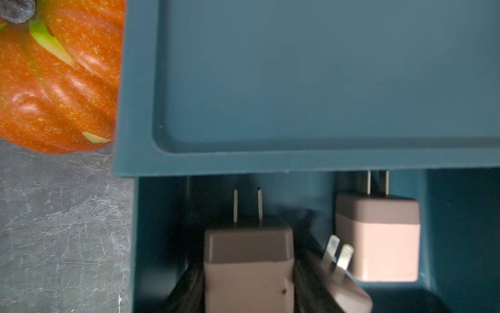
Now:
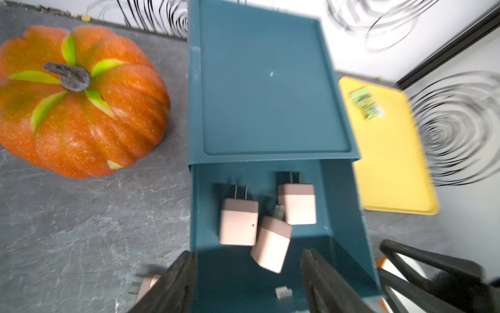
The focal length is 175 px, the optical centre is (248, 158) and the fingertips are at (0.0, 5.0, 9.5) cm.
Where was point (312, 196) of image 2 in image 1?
[415, 228]
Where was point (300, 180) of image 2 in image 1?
[387, 187]
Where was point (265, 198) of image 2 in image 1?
[308, 212]
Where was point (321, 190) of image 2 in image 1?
[424, 206]
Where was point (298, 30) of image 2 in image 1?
out of view
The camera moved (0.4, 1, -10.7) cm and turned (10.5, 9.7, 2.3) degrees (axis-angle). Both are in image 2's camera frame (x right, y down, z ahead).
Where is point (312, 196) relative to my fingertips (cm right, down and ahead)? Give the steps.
Match in image 1: (415, 228)
Lens distortion: small
With the camera's turn undone = (415, 228) rotated by (-10.5, -9.7, -2.3) degrees = (380, 249)
Parallax in x = 380 - 312 = 68 px
Pixels from centre = 380 - 248 = 132 px
Depth = (focal length * move right - pixels from centre * move ahead) / parallax = (175 * 0.4 - 132 * (-10.7)) / 68 = (70 - (-1412.4)) / 68 = 1482.4 / 68 = 21.8 cm
Right of the camera ≈ 8.0 cm
Down from the camera ≈ 4.5 cm
From the fingertips = (right, down, depth) - fingertips = (8.0, 4.5, 21.8) - (0.0, 5.0, 9.5) = (8.0, -0.5, 12.3) cm
Is that point where the fingertips would close? no
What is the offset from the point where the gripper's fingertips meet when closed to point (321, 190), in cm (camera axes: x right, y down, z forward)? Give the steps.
Match in image 1: (424, 206)
Lens distortion: small
With the camera's turn undone = (424, 206) rotated by (-10.5, -9.7, -2.3) degrees = (383, 227)
Parallax in x = 383 - 321 = 62 px
Pixels from centre = 383 - 248 = 135 px
Depth = (focal length * move right - pixels from centre * move ahead) / parallax = (175 * 0.4 - 135 * (-10.7)) / 62 = (70 - (-1444.5)) / 62 = 1514.5 / 62 = 24.4 cm
Right of the camera ≈ 10.2 cm
Down from the camera ≈ 4.2 cm
From the fingertips = (right, down, depth) - fingertips = (10.2, 4.2, 24.4) - (0.0, 5.0, 9.5) = (10.2, -0.8, 14.9) cm
Is that point where the fingertips would close? no
